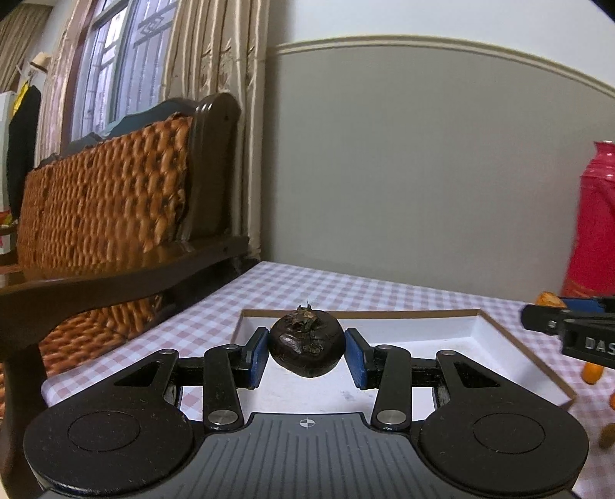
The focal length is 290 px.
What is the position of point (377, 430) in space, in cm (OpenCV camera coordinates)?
(1.6, 3.9, 5.7)

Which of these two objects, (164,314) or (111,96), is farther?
(111,96)

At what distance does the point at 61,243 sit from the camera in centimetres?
71.8

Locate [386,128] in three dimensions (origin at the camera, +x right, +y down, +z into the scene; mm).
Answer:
(170, -291, 551)

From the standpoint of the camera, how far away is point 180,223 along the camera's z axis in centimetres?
54.6

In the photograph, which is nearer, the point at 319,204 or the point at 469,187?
the point at 469,187

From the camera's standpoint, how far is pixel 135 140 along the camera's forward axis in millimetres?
589

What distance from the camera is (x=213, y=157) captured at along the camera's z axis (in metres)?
0.568

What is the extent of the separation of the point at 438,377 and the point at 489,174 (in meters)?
0.573

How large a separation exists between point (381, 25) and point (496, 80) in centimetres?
29.7

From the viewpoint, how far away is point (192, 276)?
0.525 m

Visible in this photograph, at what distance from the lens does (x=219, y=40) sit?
1.805 ft

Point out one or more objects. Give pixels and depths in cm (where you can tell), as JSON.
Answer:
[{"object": "shallow white tray", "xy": [481, 326], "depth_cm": 34.6}, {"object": "dark brown water chestnut", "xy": [306, 342]}]

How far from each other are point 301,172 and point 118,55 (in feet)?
4.126

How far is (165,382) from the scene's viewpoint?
0.237 ft

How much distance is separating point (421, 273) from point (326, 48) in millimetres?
576

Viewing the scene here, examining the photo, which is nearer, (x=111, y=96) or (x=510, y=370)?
(x=510, y=370)

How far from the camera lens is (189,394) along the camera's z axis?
24.4cm
